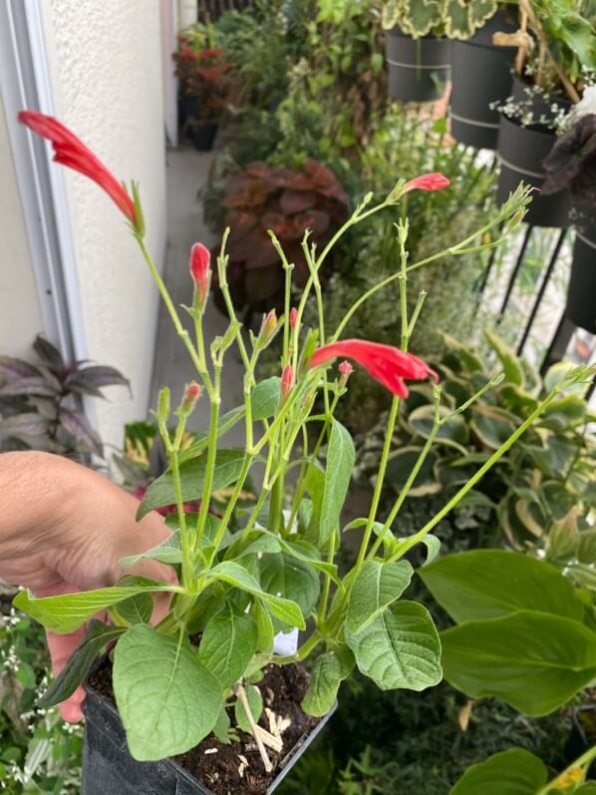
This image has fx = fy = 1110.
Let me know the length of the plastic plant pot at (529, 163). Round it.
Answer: Around 16 cm
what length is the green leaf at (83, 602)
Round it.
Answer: Around 9 cm
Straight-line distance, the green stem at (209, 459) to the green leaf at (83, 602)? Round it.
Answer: Around 11 cm
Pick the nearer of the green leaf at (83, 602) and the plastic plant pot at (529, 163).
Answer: The green leaf
